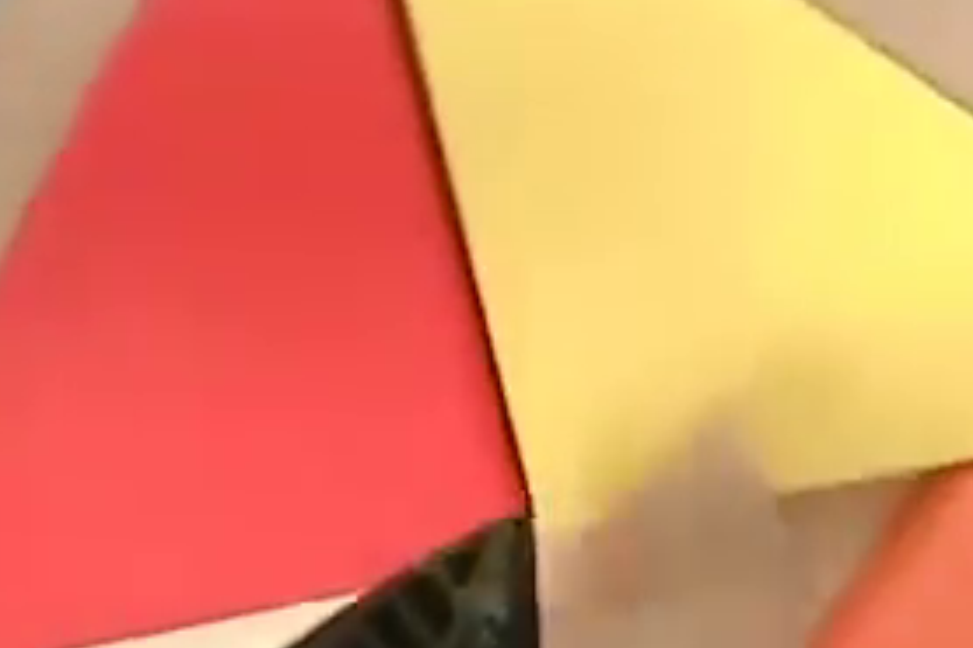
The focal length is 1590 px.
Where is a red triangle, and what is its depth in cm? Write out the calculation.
Position in the image: (152, 362)
Edges: (29, 206), (517, 467)
Size in the image = sqrt((517 - 29)^2 + (467 - 206)^2) = 553 px
Real size: about 4.5 cm
Distance = focal length * real size / size in the image = 1590 * 4.5 / 553 = 12.9 cm
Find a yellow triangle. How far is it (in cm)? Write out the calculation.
Position in the image: (743, 183)
Edges: (532, 492), (847, 28)
Size in the image = sqrt((847 - 532)^2 + (492 - 28)^2) = 561 px
Real size: about 4.7 cm
Distance = focal length * real size / size in the image = 1590 * 4.7 / 561 = 13.3 cm
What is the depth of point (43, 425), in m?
0.135
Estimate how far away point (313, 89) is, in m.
0.125
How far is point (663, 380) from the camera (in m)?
0.134
